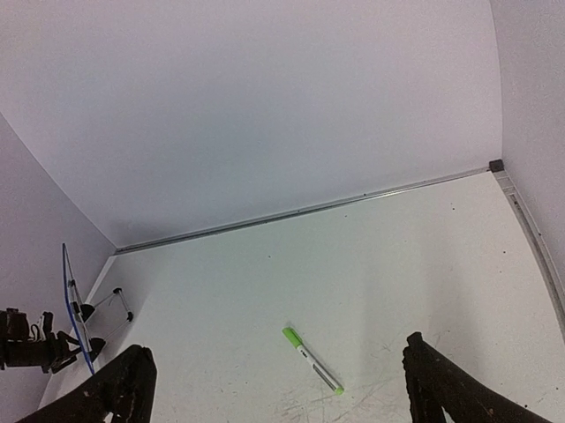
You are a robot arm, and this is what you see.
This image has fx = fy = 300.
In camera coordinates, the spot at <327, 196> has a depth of 64.8 centimeters.
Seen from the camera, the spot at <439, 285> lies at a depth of 39.5 centimeters.
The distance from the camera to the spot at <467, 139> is 48.4 centimeters.
